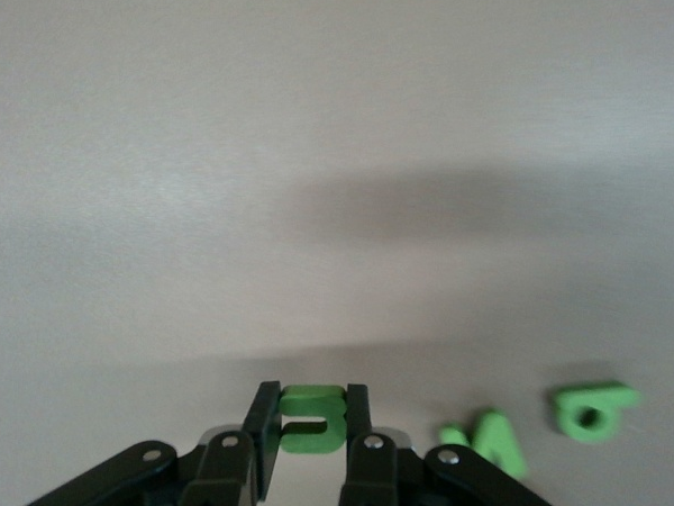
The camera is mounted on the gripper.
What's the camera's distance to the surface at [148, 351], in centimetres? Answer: 20.2 centimetres, roughly.
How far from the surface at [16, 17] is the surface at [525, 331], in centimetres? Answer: It's about 25.8 centimetres.
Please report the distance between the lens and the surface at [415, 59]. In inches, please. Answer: The camera is 7.1 inches from the surface at [415, 59].
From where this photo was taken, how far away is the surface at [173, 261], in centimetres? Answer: Somewhere near 19.6 centimetres.
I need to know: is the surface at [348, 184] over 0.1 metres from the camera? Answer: yes
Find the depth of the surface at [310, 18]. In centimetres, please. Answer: Estimated at 18.1 centimetres.
